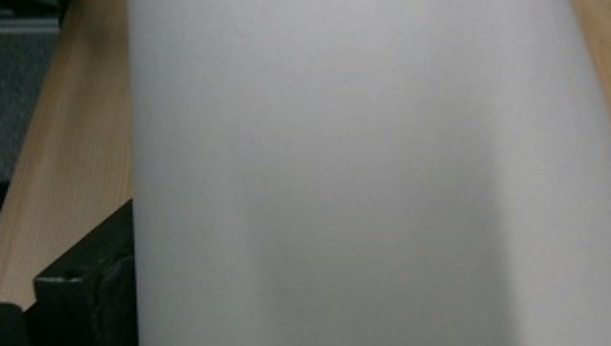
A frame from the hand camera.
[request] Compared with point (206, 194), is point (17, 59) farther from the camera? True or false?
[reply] true
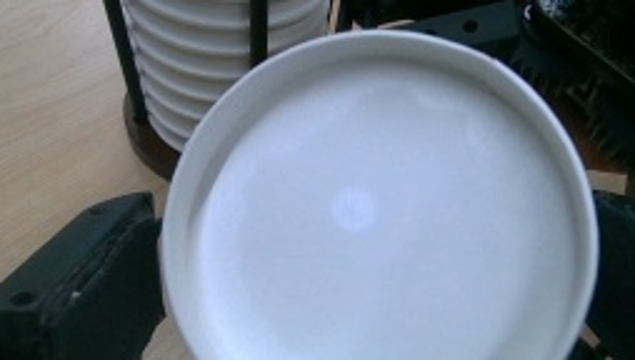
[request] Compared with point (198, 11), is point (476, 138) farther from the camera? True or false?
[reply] false
